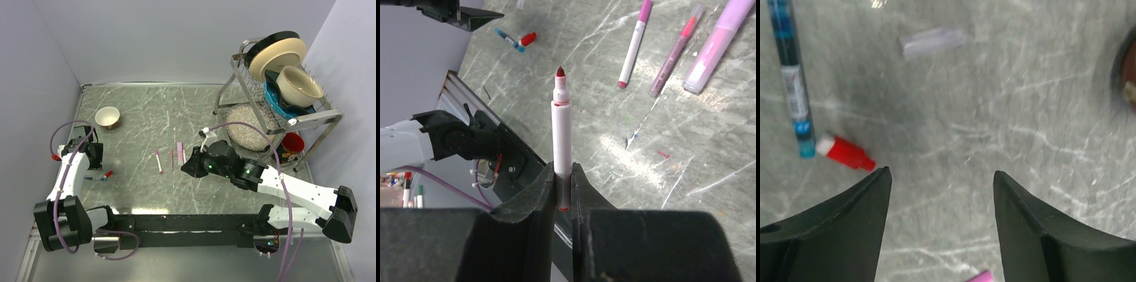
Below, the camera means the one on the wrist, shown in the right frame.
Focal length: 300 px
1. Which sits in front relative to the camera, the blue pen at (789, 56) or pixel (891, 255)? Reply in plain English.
In this photo, of the blue pen at (789, 56) and pixel (891, 255), the one closer to the camera is the blue pen at (789, 56).
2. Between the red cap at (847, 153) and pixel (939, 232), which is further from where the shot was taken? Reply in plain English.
Of the pair pixel (939, 232) and the red cap at (847, 153), the one farther out is pixel (939, 232).
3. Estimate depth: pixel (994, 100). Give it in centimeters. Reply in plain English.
The z-distance from the camera to pixel (994, 100) is 23.5 centimeters.
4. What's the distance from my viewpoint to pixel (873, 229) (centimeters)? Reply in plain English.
The depth of pixel (873, 229) is 12.0 centimeters.
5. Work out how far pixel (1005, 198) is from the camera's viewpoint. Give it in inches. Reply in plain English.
From where the picture was taken, pixel (1005, 198) is about 4.5 inches away.
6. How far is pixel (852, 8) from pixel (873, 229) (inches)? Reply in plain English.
The straight-line distance between pixel (852, 8) and pixel (873, 229) is 4.9 inches.
